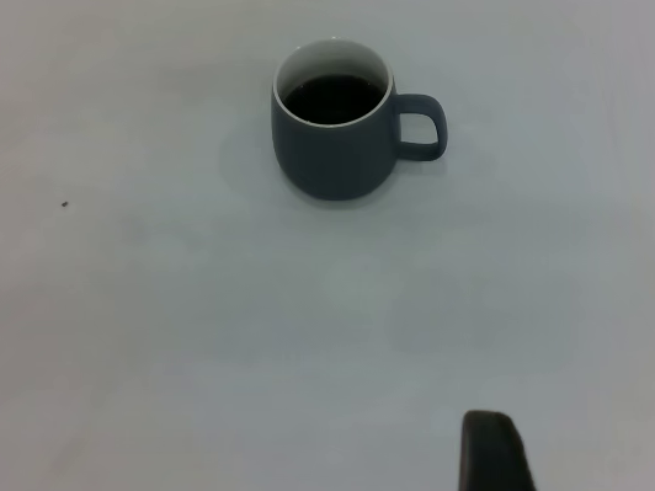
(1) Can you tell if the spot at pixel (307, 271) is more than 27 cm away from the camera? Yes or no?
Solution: Yes.
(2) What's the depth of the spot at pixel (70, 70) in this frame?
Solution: About 62.9 cm.
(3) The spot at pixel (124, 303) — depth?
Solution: About 52.2 cm.
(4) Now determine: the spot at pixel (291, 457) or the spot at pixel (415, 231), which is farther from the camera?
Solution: The spot at pixel (415, 231).
